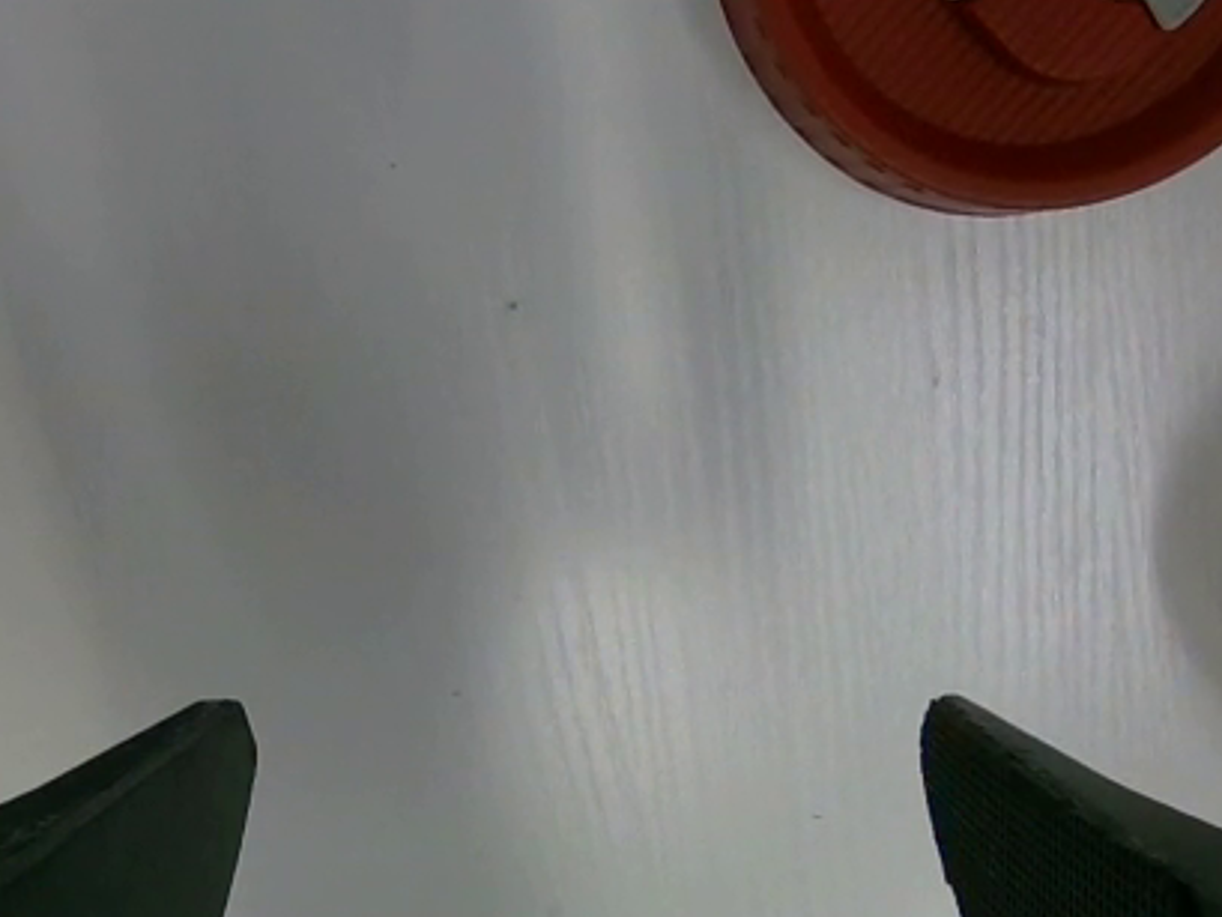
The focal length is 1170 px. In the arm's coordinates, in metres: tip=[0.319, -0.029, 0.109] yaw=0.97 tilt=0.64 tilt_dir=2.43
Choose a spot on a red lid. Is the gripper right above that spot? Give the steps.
Red lid: pixel (1002, 37)
Going straight down, the gripper lands at: (545, 567)
Error right in the picture ≈ 0.079 m
Error up in the picture ≈ 0.097 m
Picture right, in the arm's axes = (cos(yaw), sin(yaw)) = (cos(0.97), sin(0.97)) = (0.565, 0.825)
Picture up, in the arm's axes = (-sin(yaw), cos(yaw)) = (-0.825, 0.565)
Move = error right * picture right + error up * picture up = 0.079 * (0.565, 0.825) + 0.097 * (-0.825, 0.565) = (-0.035, 0.120) m
Goal = tip + move = (0.319, -0.029) + (-0.035, 0.120) = (0.284, 0.091) m
Length of the move = sqrt((-0.035)^2 + 0.120^2) = 0.125 m
Lined up (within 0.02 m)? 0.125 >= 0.02, so no
